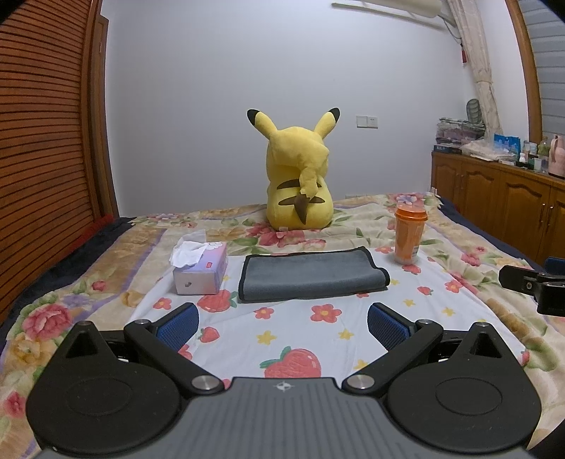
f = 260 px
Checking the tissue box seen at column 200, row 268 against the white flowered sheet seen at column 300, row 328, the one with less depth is the white flowered sheet.
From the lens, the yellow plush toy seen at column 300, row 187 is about 853 mm away.
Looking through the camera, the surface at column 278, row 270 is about 583 mm away.
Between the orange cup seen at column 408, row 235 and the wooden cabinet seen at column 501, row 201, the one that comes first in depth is the orange cup.
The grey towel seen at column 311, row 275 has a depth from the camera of 546 mm.
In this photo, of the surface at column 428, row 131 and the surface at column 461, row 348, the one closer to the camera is the surface at column 461, row 348.
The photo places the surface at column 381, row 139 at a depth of 1797 mm.
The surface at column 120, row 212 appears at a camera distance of 1830 mm.
